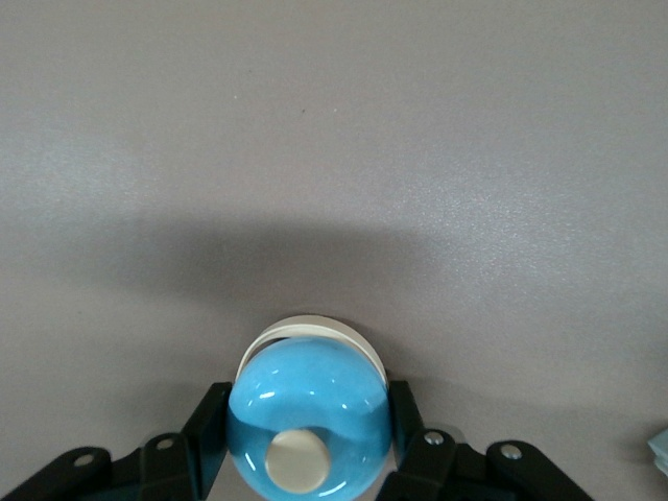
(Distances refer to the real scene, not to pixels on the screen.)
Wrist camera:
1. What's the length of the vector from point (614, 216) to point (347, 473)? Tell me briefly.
Around 13.3 cm, point to point.
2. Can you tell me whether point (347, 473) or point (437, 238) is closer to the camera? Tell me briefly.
Going with point (347, 473).
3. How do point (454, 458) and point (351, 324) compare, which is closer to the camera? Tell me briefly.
Going with point (454, 458).
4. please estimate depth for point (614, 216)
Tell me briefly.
It's roughly 15.1 cm from the lens.
